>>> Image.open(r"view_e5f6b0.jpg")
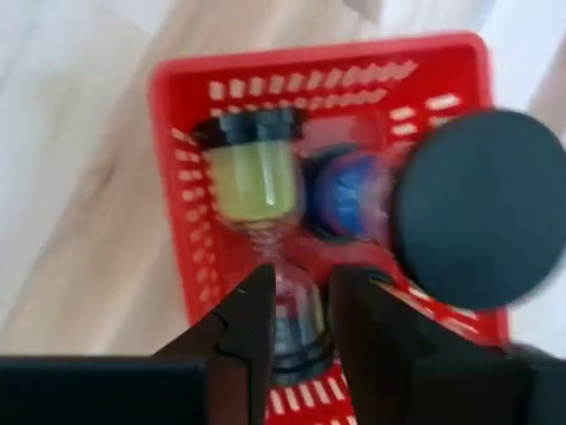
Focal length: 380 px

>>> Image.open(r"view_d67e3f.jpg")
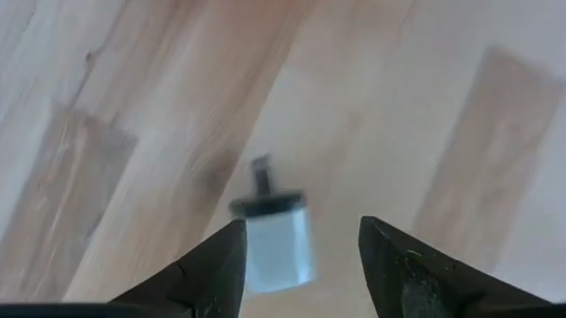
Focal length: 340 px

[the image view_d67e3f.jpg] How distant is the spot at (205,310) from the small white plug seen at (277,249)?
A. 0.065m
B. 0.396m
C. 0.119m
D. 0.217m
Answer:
A.
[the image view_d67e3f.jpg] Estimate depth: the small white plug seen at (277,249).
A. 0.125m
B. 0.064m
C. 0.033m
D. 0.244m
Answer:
A.
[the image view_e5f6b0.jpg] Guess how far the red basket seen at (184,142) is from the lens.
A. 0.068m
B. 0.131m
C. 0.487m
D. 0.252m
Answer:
B.
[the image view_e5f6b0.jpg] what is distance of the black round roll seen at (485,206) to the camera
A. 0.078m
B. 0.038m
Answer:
A.
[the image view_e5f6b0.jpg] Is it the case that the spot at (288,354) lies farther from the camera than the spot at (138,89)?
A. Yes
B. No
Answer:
B.
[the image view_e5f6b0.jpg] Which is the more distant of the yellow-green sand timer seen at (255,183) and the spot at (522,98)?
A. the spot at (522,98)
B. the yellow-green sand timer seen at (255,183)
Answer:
A.
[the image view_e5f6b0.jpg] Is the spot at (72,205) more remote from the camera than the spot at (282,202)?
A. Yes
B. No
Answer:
A.
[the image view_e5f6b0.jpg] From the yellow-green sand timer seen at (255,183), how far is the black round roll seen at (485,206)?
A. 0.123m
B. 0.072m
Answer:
B.
